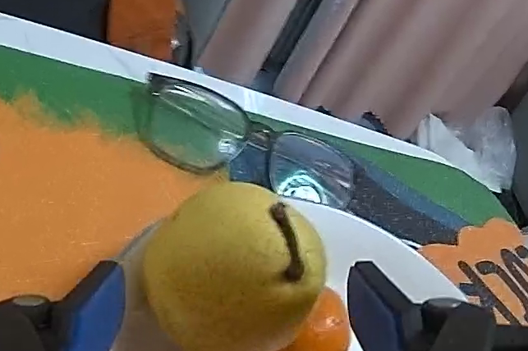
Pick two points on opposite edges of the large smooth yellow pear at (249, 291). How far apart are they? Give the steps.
Actual size: about 5.2 cm
Endpoints: (177, 211), (292, 339)
Size in pixels = sqrt((292 - 177)^2 + (339 - 211)^2) = 172 px
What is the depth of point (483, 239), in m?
0.41
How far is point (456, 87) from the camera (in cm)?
190.1
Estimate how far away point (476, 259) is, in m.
0.39
